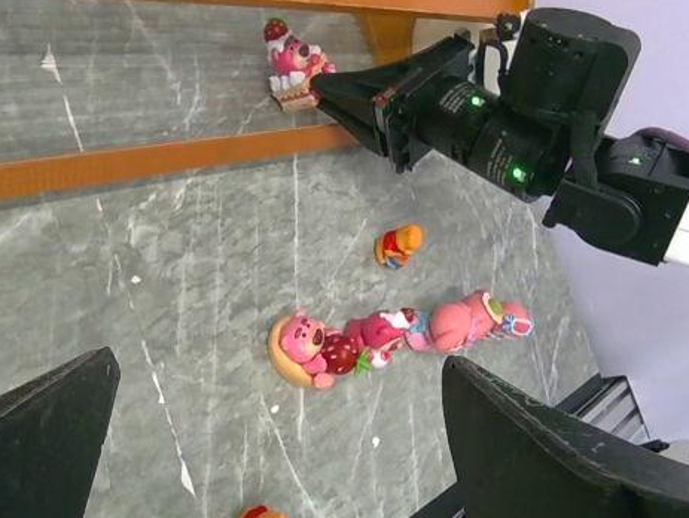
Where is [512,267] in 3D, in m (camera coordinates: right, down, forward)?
(0.202, 0.011, 0.721)

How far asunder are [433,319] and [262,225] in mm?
180

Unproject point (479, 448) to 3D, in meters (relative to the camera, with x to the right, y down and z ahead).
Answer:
(0.027, 0.037, 0.115)

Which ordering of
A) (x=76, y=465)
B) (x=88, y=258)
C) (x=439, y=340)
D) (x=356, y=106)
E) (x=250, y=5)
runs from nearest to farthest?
(x=76, y=465)
(x=250, y=5)
(x=88, y=258)
(x=356, y=106)
(x=439, y=340)

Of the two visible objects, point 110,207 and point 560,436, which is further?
point 110,207

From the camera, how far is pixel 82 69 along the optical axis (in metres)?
0.41

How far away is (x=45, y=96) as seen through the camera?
15.29 inches

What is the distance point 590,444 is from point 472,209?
24.61 inches

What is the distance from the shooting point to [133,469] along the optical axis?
353 millimetres

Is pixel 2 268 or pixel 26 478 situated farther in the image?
pixel 2 268

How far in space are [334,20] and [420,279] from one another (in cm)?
28.5

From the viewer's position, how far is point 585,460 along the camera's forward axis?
8.1cm

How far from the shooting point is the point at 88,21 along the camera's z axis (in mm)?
427

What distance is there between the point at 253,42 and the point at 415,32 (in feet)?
0.60

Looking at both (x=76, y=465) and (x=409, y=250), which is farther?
(x=409, y=250)

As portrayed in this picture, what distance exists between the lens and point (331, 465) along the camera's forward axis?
0.46m

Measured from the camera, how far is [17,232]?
13.76 inches

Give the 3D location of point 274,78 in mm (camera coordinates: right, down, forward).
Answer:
(-62, -159, 520)

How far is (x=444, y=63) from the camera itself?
45.6cm

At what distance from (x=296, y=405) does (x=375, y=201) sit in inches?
8.97

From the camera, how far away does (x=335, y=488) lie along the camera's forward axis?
45.3 centimetres

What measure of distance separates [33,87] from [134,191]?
3.72 inches

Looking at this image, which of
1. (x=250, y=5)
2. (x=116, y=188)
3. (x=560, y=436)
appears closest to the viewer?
(x=560, y=436)
